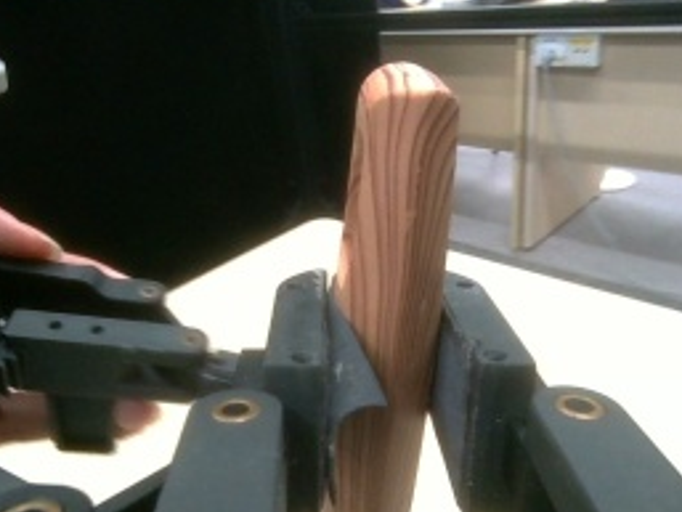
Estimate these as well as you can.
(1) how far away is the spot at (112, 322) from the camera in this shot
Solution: 15.3 centimeters.
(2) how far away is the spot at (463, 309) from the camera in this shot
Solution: 9.0 centimeters.
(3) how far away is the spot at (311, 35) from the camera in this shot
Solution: 159.6 centimeters.
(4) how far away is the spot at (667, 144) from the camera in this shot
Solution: 155.8 centimeters.
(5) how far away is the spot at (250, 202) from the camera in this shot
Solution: 175.4 centimeters.
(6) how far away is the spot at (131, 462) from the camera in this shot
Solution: 39.8 centimeters.
